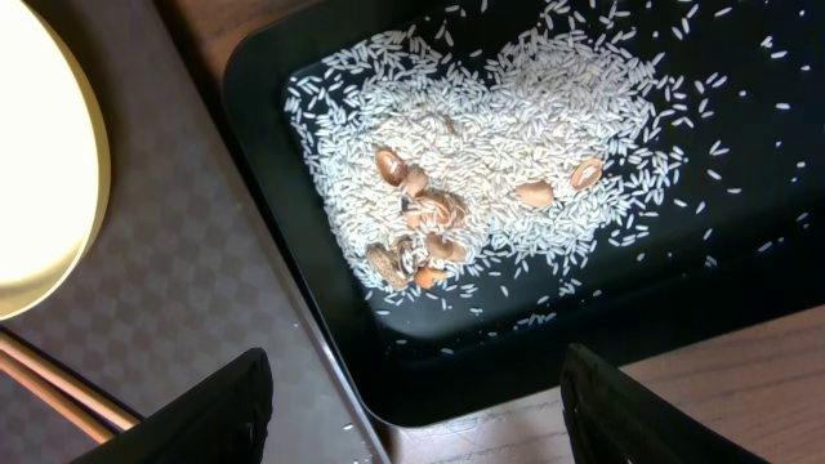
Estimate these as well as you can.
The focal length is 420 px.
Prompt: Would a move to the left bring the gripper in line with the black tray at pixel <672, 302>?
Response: no

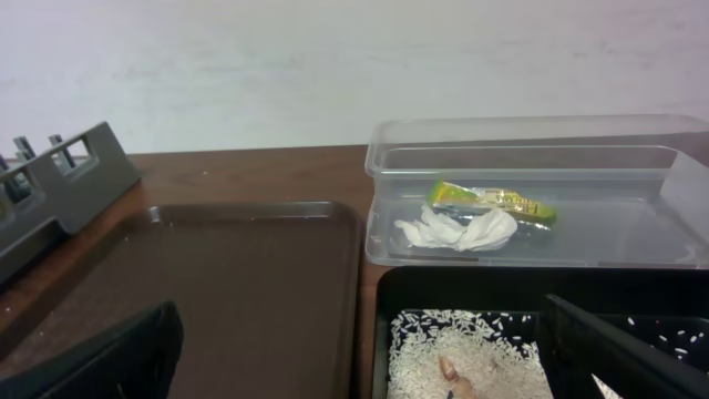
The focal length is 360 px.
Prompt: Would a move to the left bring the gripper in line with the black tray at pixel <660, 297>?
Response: no

